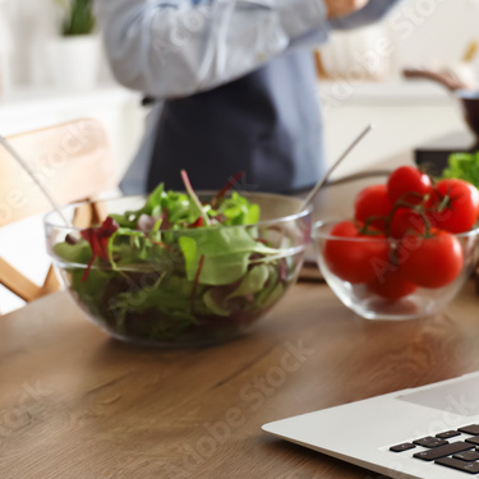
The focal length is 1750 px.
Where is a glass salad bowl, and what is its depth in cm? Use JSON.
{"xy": [179, 262], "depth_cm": 155.3}
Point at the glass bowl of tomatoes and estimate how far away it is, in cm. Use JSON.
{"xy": [402, 245], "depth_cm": 161.7}
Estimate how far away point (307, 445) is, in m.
1.324
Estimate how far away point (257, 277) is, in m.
1.572
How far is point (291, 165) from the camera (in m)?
2.621
